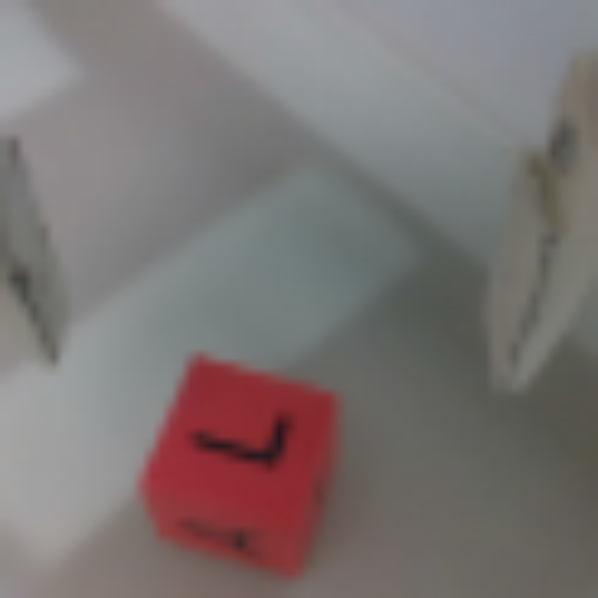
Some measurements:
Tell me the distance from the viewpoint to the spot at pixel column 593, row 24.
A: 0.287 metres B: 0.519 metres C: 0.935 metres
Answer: A: 0.287 metres
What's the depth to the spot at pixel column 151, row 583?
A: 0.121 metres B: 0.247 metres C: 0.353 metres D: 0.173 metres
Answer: B: 0.247 metres
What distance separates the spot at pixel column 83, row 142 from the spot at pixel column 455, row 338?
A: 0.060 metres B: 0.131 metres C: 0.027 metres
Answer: B: 0.131 metres
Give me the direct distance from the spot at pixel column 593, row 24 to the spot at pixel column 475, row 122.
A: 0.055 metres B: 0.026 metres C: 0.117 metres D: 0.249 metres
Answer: A: 0.055 metres
